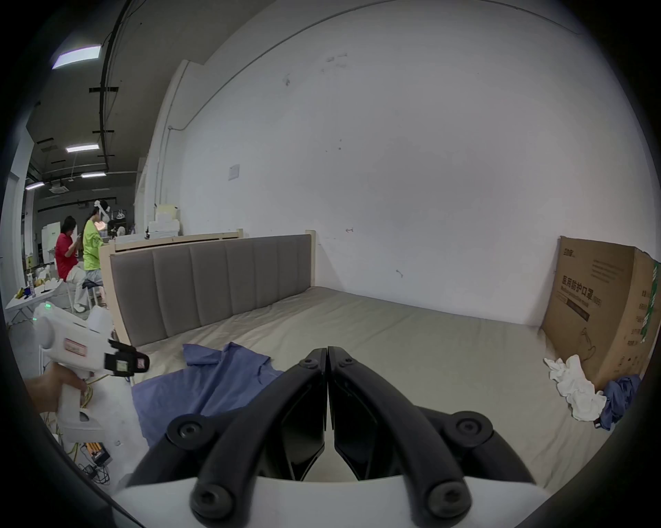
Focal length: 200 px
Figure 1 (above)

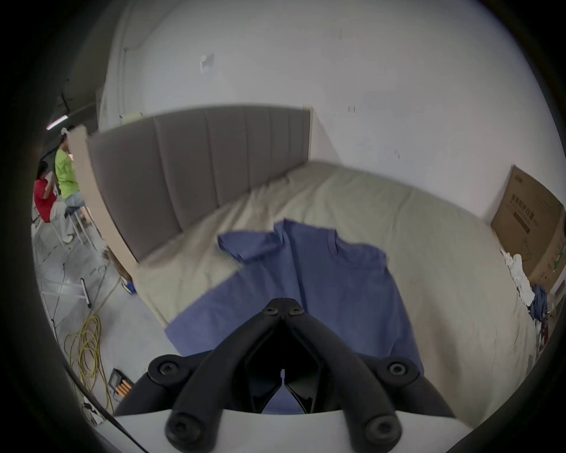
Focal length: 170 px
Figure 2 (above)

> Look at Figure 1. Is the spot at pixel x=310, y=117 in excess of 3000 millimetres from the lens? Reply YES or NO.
NO
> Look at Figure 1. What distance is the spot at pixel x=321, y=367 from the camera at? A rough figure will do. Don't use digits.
Eighty-four millimetres
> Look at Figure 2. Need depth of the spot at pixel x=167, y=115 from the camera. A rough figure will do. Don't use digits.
Two hundred eighty-two millimetres
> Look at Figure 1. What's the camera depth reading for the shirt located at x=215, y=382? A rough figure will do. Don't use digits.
Four hundred ten millimetres
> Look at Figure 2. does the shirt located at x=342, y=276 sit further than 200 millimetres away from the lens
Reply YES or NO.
YES
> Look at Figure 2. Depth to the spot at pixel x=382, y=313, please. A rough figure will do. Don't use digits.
Two hundred sixty-two millimetres
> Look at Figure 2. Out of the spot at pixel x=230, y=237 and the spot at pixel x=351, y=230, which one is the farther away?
The spot at pixel x=351, y=230
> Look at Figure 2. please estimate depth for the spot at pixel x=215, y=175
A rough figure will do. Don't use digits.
Four hundred eighty-eight millimetres
